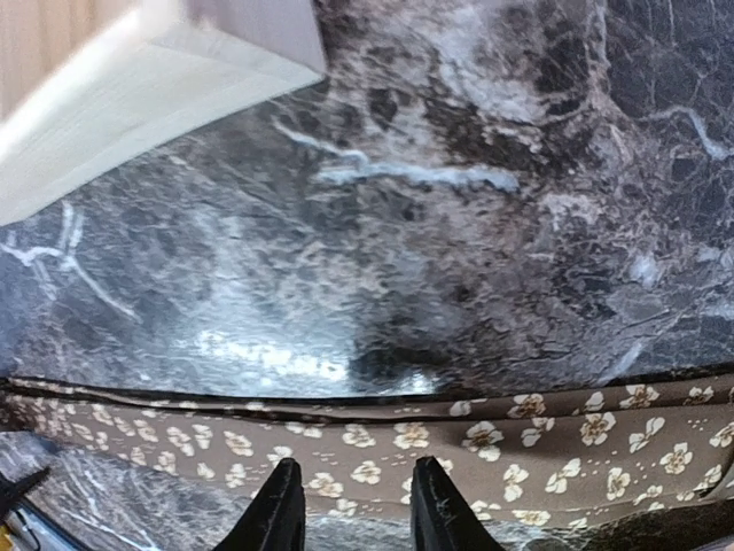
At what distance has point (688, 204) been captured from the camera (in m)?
0.070

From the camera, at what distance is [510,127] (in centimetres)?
7.8

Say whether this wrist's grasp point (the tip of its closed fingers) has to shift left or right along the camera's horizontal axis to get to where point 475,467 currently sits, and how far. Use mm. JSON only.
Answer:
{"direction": "right", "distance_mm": 34}

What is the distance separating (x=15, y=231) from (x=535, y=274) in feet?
0.726

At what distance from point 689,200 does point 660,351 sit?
0.040 metres

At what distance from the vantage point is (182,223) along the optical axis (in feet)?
0.362

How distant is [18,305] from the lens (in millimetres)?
162

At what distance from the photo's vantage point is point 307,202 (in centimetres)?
9.7

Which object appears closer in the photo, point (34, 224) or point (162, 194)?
point (162, 194)

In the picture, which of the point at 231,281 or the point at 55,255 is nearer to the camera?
the point at 231,281

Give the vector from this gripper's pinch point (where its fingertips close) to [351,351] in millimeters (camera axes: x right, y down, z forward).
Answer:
(-2, -31, 14)

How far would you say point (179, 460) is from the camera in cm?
14.0

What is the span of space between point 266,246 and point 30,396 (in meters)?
0.211

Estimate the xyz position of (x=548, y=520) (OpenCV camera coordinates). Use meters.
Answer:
(0.063, 0.080, 0.102)

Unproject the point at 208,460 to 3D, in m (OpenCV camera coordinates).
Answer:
(-0.058, 0.072, 0.134)

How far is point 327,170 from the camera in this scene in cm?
9.3

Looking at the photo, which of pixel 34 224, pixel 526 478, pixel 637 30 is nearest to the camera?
pixel 637 30

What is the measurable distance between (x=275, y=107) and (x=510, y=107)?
0.186ft

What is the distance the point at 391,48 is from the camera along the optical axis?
0.262 ft

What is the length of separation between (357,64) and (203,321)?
8.9 centimetres

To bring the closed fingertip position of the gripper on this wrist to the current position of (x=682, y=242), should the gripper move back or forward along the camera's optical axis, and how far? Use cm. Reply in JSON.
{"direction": "back", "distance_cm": 2.1}

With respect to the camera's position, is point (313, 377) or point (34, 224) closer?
point (313, 377)

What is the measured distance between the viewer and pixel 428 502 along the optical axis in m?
0.075

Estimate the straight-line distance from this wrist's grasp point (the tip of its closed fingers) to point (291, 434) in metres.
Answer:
0.032

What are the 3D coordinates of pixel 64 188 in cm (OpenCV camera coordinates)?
(-10.5, -3.2, 11.2)

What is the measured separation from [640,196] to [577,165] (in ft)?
0.058

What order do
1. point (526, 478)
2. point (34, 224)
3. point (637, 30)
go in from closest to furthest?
point (637, 30) → point (526, 478) → point (34, 224)
